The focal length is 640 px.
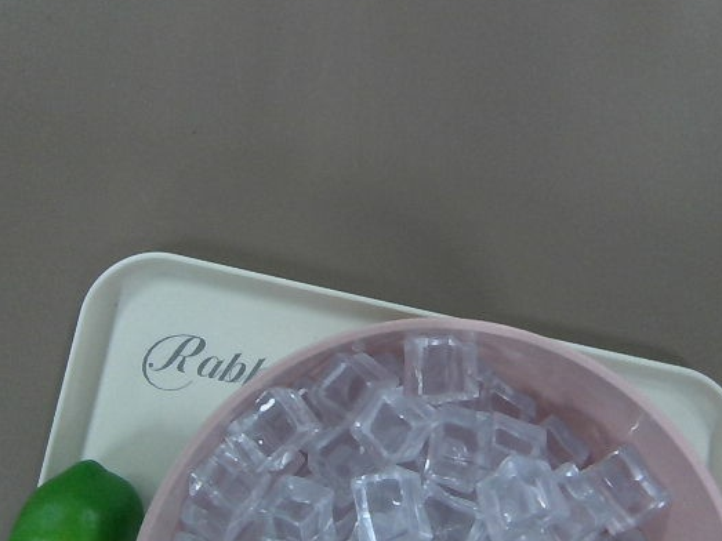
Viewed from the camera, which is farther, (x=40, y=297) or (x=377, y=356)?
(x=40, y=297)

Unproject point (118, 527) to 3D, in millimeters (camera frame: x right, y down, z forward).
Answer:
(-100, 106, 268)

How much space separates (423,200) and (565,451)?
0.424ft

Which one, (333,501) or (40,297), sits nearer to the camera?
(333,501)

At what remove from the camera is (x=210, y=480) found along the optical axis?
0.729 feet

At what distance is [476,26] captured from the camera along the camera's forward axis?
12.16 inches

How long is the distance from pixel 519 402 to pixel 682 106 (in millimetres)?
171

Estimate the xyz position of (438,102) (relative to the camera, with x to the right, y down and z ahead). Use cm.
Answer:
(3.7, -8.1, 30.8)

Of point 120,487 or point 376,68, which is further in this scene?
point 376,68

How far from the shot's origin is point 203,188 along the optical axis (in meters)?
0.309

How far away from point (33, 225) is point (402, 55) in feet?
0.639

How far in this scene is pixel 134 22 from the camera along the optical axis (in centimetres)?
31.2

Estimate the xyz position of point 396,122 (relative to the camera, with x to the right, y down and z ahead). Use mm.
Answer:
(17, -72, 308)

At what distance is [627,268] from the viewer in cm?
30.5

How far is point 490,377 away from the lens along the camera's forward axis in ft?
0.790

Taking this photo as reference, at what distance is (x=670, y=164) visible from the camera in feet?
1.003

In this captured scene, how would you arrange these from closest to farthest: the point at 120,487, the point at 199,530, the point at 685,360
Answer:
the point at 199,530
the point at 120,487
the point at 685,360

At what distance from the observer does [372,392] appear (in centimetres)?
23.2

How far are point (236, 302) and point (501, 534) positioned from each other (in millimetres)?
154

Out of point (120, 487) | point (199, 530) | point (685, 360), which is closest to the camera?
point (199, 530)

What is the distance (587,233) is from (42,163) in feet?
0.865

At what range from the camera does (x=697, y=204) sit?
305mm
